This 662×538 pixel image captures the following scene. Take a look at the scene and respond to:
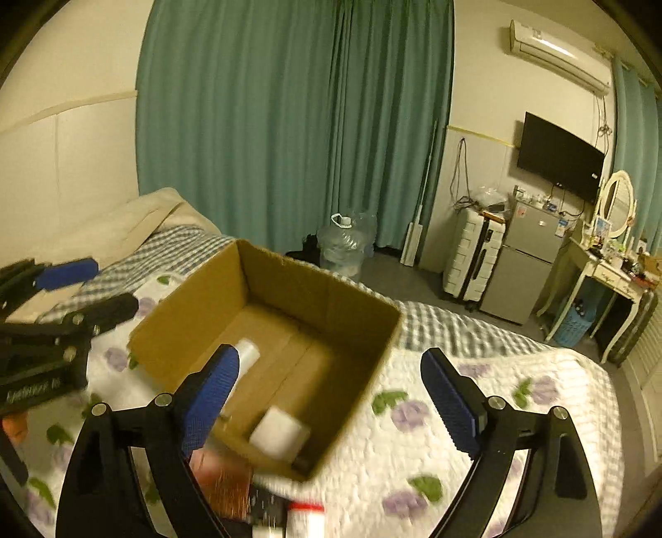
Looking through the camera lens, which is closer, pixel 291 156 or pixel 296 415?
pixel 296 415

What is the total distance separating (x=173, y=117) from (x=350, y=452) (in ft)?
4.06

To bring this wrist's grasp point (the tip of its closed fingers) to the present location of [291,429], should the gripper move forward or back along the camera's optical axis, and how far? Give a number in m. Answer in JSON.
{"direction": "forward", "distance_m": 0.101}

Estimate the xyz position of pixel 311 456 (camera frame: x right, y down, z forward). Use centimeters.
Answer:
(-2.0, 18.7, 22.0)

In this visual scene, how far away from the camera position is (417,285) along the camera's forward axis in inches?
71.76

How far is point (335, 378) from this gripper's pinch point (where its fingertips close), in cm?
18.6

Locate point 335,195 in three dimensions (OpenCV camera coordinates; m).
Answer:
(0.045, -0.715, 2.131)

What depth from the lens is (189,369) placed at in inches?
11.22

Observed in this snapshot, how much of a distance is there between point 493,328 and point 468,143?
167.5 centimetres

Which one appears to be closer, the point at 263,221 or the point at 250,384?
the point at 250,384

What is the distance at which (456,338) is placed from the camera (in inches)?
13.61

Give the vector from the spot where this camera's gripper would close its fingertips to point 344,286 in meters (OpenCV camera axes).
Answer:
(0.013, -0.028, 0.137)

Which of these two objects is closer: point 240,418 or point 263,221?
point 240,418

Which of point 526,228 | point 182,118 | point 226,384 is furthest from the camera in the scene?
point 526,228

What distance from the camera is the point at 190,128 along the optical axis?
2.882 ft

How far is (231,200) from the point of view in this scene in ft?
4.17

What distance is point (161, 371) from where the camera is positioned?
23.0 centimetres

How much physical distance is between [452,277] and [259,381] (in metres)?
1.53

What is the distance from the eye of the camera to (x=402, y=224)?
202.6 cm

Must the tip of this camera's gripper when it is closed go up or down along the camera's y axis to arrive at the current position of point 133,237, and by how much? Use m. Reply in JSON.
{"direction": "up", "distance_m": 0.138}

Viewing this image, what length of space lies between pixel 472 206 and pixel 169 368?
1.76 m

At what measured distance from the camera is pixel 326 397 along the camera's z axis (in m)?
0.28

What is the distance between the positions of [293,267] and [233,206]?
118.4cm

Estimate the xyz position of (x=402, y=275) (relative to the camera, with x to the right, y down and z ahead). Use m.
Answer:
(0.557, -0.017, 1.934)

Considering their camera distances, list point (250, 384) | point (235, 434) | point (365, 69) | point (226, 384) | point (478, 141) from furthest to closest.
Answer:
point (365, 69) → point (478, 141) → point (250, 384) → point (235, 434) → point (226, 384)

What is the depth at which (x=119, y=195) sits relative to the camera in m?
0.64

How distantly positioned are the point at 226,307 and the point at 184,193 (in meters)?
0.98
